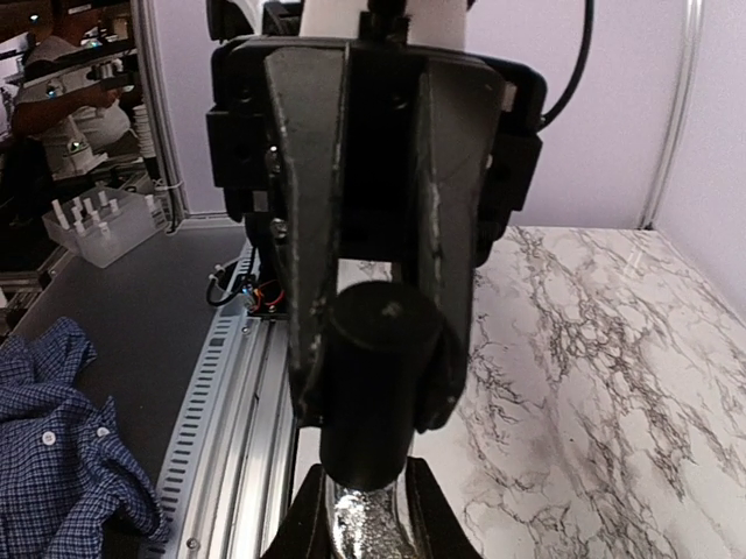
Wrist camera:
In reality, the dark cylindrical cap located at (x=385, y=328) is 1.4 cm wide.
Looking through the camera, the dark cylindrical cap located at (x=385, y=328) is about 5.1 cm away.
